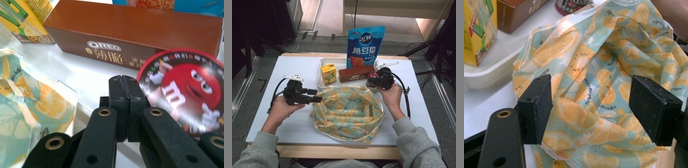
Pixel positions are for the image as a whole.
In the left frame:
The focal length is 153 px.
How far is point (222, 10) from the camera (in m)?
0.137
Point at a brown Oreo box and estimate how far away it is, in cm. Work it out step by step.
Pixel: (132, 33)
Endpoints: (45, 27), (219, 48)
Size in the image = sqrt((219 - 45)**2 + (48 - 27)**2) = 175 px
Real size ~ 18.4 cm
Depth = focal length * real size / size in the image = 153 * 18.4 / 175 = 16.1 cm
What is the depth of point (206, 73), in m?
0.114
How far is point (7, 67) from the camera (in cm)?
18.6
